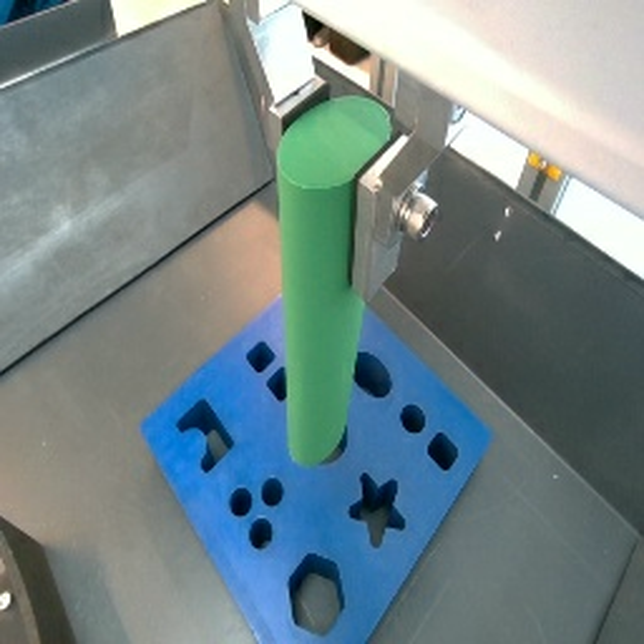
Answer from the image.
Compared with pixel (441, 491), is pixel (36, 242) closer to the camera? No
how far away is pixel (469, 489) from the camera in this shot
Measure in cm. 37.5 centimeters
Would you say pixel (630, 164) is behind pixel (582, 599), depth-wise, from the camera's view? No
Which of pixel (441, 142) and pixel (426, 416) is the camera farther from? Pixel (426, 416)
